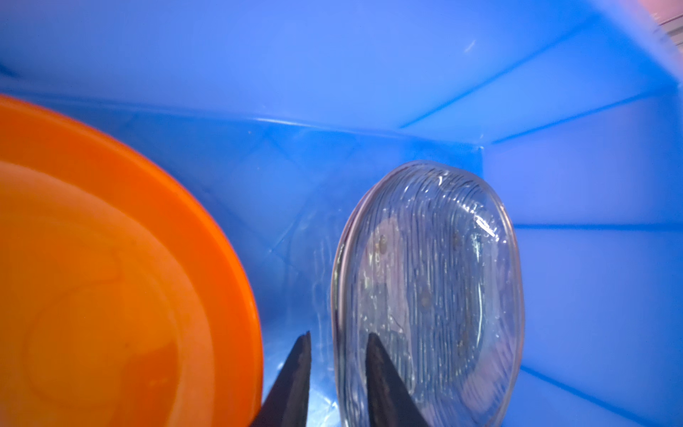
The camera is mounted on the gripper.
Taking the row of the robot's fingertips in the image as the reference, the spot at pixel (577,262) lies above it.
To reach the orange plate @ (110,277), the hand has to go left.
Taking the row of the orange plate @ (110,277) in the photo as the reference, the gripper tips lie below it.
